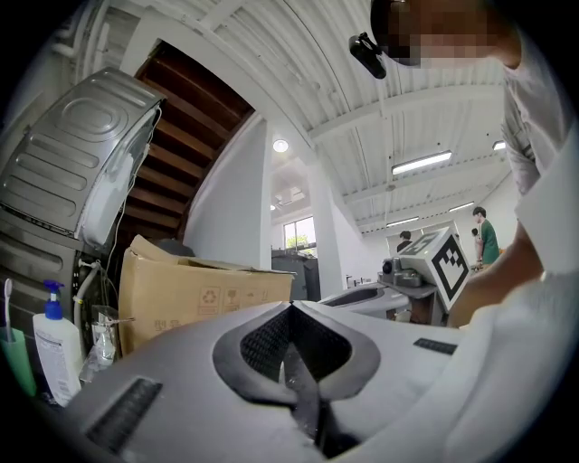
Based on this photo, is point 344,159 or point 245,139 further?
point 344,159

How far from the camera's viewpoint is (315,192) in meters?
1.737

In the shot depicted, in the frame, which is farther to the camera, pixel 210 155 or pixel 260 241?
pixel 210 155

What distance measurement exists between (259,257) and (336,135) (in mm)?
1859

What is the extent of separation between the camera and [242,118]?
1.270m

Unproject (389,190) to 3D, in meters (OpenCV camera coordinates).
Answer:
(2.032, -0.830, 2.360)

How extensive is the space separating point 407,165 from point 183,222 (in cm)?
361.2

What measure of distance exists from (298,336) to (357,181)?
3.224m

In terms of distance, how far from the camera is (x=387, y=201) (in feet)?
10.435

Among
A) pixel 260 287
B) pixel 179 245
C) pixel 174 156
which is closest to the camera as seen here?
pixel 260 287

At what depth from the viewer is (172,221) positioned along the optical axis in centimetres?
167.7

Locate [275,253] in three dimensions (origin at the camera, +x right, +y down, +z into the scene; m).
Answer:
(-0.117, 0.187, 1.106)

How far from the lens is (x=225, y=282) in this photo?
31.9cm

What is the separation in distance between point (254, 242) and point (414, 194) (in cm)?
446.8

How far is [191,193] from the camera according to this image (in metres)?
1.577

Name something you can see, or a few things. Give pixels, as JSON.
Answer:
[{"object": "grey machine", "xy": [81, 172]}]

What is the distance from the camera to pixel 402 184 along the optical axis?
2480mm

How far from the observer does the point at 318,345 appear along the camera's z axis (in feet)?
0.218
